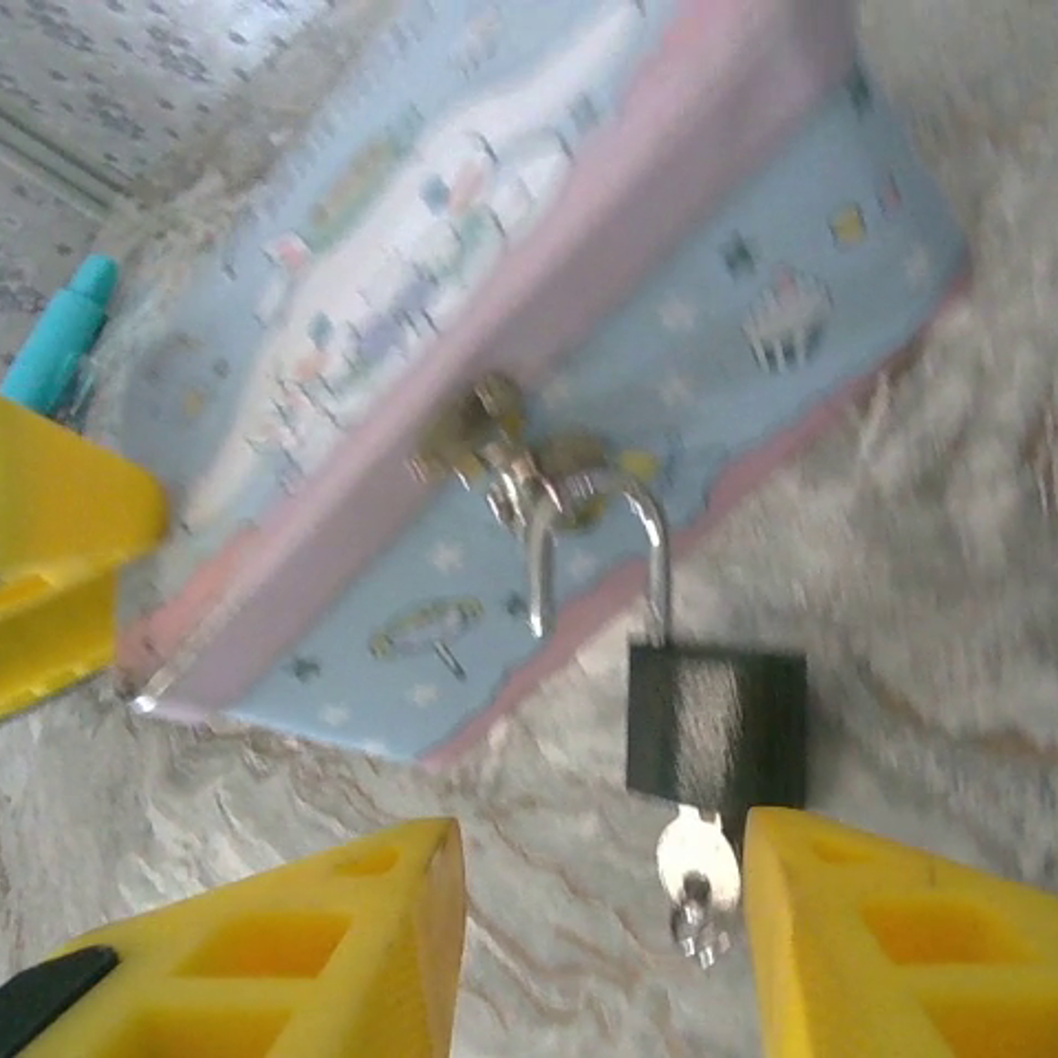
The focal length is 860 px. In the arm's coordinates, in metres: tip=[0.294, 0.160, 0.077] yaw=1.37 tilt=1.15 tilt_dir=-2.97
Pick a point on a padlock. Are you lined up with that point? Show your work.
Padlock: pixel (715, 724)
Spot straight below the gripper: (856, 919)
Gap right in the picture: about -0.009 m
Gap up in the picture: about 0.029 m
Picture right, in the arm's axes = (cos(yaw), sin(yaw)) = (cos(1.37), sin(1.37)) = (0.199, 0.980)
Picture up, in the arm's axes = (-sin(yaw), cos(yaw)) = (-0.980, 0.199)
Move = gap right * picture right + gap up * picture up = -0.009 * (0.199, 0.980) + 0.029 * (-0.980, 0.199) = (-0.030, -0.003) m
New position = tip + move = (0.294, 0.160) + (-0.030, -0.003) = (0.264, 0.157) m
Distance to move = sqrt((-0.030)^2 + (-0.003)^2) = 0.030 m
Lined up (within 0.02 m)? 0.030 >= 0.02, so no
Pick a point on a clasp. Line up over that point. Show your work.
Clasp: pixel (494, 452)
Spot straight below the gripper: (856, 919)
Gap right in the picture: about -0.022 m
Gap up in the picture: about 0.067 m
Picture right, in the arm's axes = (cos(yaw), sin(yaw)) = (cos(1.37), sin(1.37)) = (0.199, 0.980)
Picture up, in the arm's axes = (-sin(yaw), cos(yaw)) = (-0.980, 0.199)
Move = gap right * picture right + gap up * picture up = -0.022 * (0.199, 0.980) + 0.067 * (-0.980, 0.199) = (-0.070, -0.008) m
New position = tip + move = (0.294, 0.160) + (-0.070, -0.008) = (0.224, 0.152) m
Distance to move = sqrt((-0.070)^2 + (-0.008)^2) = 0.070 m
Lined up to begin with (within 0.02 m)? 0.070 >= 0.02, so no
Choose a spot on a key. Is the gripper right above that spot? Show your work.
Key: pixel (699, 871)
Spot straight below the gripper: (856, 919)
Gap right in the picture: about -0.025 m
Gap up in the picture: about 0.010 m
Picture right, in the arm's axes = (cos(yaw), sin(yaw)) = (cos(1.37), sin(1.37)) = (0.199, 0.980)
Picture up, in the arm's axes = (-sin(yaw), cos(yaw)) = (-0.980, 0.199)
Move = gap right * picture right + gap up * picture up = -0.025 * (0.199, 0.980) + 0.010 * (-0.980, 0.199) = (-0.015, -0.023) m
New position = tip + move = (0.294, 0.160) + (-0.015, -0.023) = (0.279, 0.137) m
Distance to move = sqrt((-0.015)^2 + (-0.023)^2) = 0.027 m
Lined up (within 0.02 m)? 0.027 >= 0.02, so no
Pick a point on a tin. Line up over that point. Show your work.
Tin: pixel (549, 287)
Spot straight below the gripper: (856, 919)
Gap right in the picture: about 0.001 m
Gap up in the picture: about 0.081 m
Picture right, in the arm's axes = (cos(yaw), sin(yaw)) = (cos(1.37), sin(1.37)) = (0.199, 0.980)
Picture up, in the arm's axes = (-sin(yaw), cos(yaw)) = (-0.980, 0.199)
Move = gap right * picture right + gap up * picture up = 0.001 * (0.199, 0.980) + 0.081 * (-0.980, 0.199) = (-0.079, 0.017) m
New position = tip + move = (0.294, 0.160) + (-0.079, 0.017) = (0.215, 0.177) m
Distance to move = sqrt((-0.079)^2 + 0.017^2) = 0.081 m
Lined up to begin with (within 0.02 m)? 0.081 >= 0.02, so no
